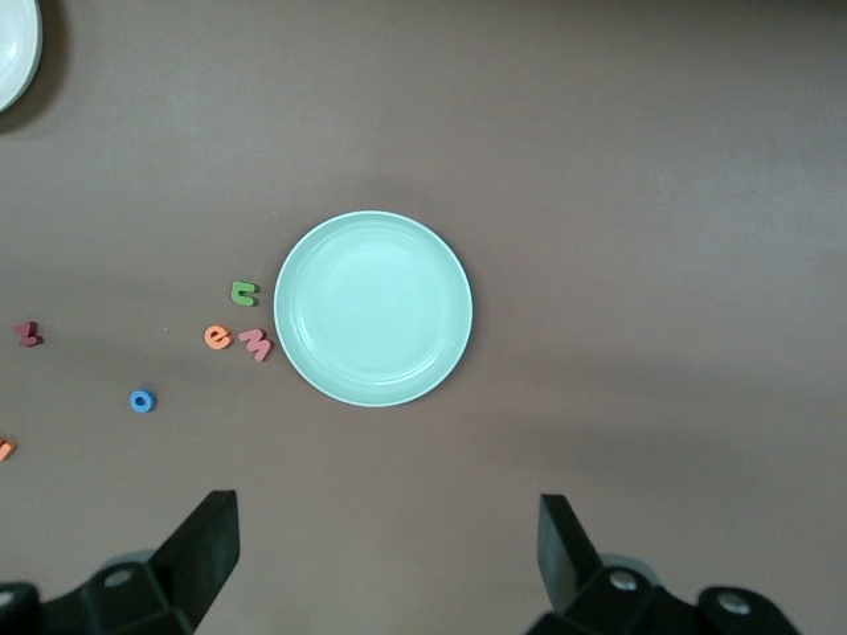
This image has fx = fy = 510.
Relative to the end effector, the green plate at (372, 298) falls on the left.
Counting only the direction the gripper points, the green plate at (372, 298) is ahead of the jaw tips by 37.2 cm.
